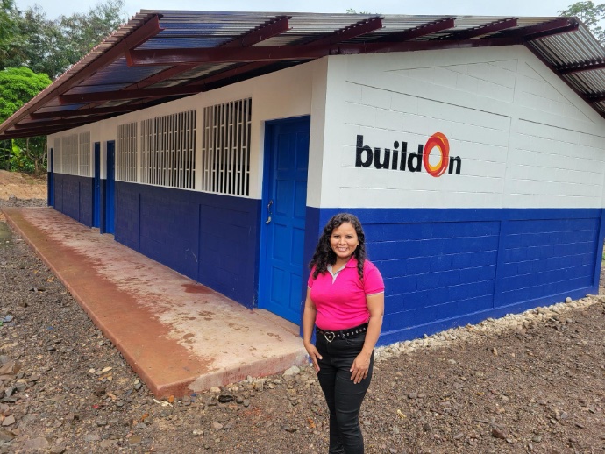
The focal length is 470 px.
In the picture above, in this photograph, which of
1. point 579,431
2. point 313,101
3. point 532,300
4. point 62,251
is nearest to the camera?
point 579,431

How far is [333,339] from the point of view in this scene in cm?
246

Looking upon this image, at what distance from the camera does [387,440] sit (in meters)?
3.21

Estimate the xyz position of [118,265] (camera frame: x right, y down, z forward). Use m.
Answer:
(-2.97, 0.62, 7.60)

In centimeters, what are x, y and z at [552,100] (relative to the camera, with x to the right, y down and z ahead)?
(338, -171, 635)

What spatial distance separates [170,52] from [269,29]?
0.78 m

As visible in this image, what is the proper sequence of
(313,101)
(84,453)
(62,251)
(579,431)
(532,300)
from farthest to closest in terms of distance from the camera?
(62,251), (532,300), (313,101), (579,431), (84,453)

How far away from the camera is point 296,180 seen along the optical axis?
4.93 meters

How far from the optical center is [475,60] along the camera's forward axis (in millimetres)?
5266

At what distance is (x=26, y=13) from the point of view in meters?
32.7

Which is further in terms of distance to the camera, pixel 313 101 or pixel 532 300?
pixel 532 300

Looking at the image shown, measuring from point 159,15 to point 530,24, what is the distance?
4.19 m

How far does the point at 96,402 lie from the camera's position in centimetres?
353

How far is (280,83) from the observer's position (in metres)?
4.81

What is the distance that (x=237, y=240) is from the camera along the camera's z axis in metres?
5.69

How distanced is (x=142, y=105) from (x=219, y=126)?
3.14m

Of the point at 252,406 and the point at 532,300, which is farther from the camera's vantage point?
the point at 532,300

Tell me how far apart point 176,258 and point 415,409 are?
469 cm

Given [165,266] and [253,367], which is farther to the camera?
[165,266]

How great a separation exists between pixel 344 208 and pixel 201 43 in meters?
1.84

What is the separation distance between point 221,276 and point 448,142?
3.20 m

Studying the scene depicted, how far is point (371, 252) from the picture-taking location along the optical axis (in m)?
4.55

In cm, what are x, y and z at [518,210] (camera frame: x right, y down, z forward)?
(282, -21, 613)
